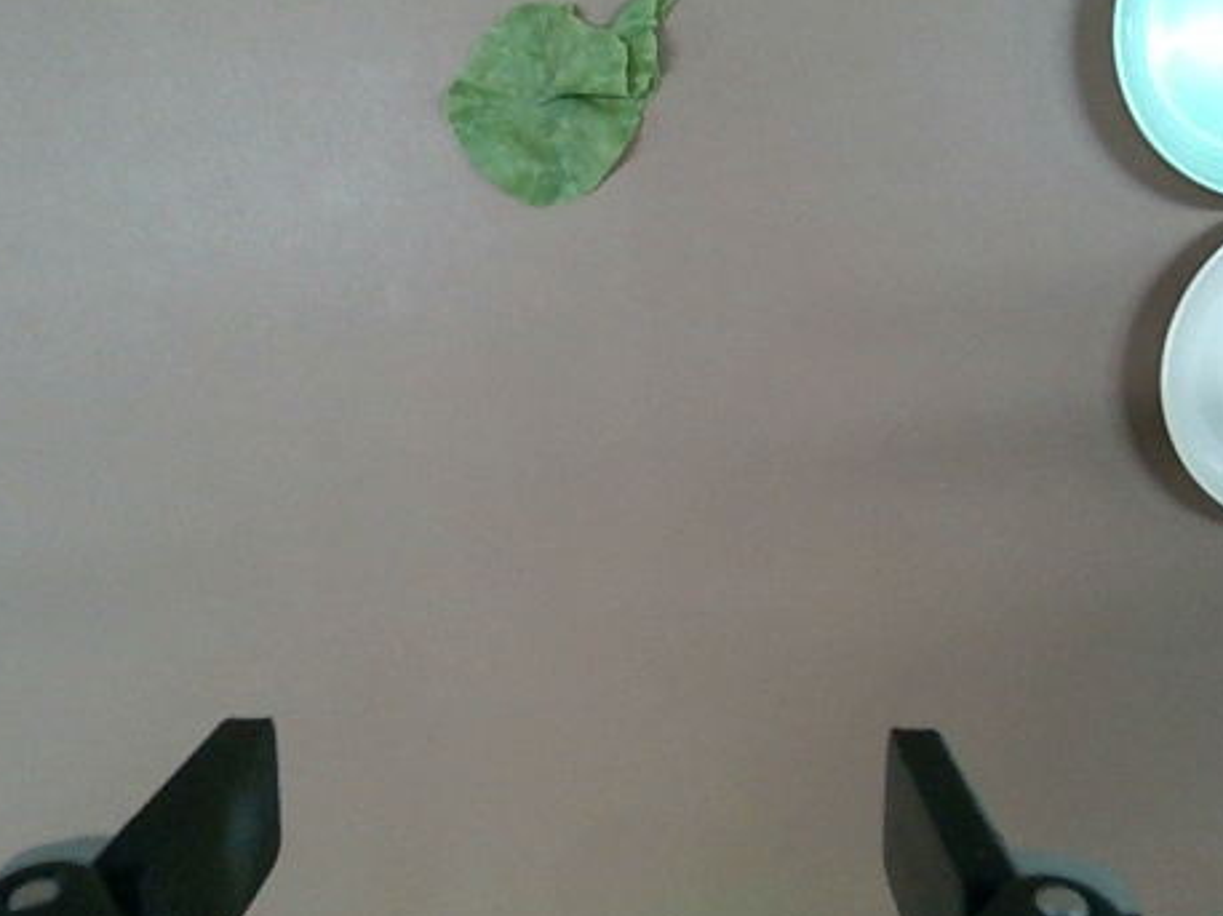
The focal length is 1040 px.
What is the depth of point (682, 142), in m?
0.60
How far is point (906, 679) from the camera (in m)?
0.66
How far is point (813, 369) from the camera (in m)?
0.62
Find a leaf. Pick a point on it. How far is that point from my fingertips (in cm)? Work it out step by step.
Where the fingertips would meet: pixel (584, 779), depth: about 16.4 cm
Leaf: pixel (548, 97), depth: about 59.3 cm
Forward = object depth - fingertip depth = 59.3 - 16.4 = 42.9 cm
Right of the fingertips: about -4.7 cm
Down from the fingertips: about -22.9 cm
Distance = sqrt(forward^2 + right^2 + down^2) = sqrt(42.9^2 + (-4.7)^2 + (-22.9)^2) = 48.9 cm
